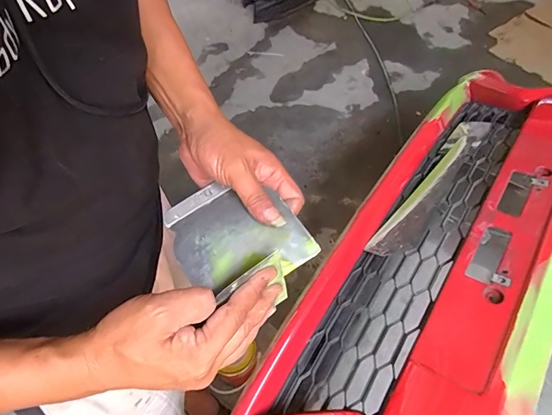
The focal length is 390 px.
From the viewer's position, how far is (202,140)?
1.227 feet

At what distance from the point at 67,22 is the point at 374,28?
8.364 feet

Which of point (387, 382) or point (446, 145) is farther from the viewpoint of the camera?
point (446, 145)

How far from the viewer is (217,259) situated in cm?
37.0

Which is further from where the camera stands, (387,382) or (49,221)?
(387,382)

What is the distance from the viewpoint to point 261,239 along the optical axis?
0.376 metres

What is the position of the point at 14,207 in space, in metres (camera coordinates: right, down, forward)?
(-0.176, 0.000, 0.261)

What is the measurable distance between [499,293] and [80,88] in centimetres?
55.5

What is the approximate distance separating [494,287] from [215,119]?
44.5 cm

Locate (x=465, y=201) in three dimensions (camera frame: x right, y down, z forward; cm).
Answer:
(33.3, -1.1, 68.0)

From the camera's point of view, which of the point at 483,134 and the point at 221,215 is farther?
the point at 483,134

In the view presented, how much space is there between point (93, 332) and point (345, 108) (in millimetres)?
1897

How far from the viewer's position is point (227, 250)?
1.225 feet

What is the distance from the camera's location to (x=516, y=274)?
53.7cm

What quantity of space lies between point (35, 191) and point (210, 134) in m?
0.158

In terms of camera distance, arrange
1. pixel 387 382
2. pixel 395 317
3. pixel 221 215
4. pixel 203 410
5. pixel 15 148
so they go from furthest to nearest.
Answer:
pixel 203 410 → pixel 395 317 → pixel 387 382 → pixel 221 215 → pixel 15 148

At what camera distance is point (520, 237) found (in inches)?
22.28

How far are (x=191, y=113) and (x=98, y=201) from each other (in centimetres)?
12.3

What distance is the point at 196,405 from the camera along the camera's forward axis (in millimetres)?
1182

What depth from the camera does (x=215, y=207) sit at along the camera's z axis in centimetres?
38.9

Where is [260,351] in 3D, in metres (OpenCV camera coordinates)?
(-0.046, 0.426, 1.151)

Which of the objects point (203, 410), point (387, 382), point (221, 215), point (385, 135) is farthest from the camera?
point (385, 135)

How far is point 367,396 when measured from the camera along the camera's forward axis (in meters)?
0.527
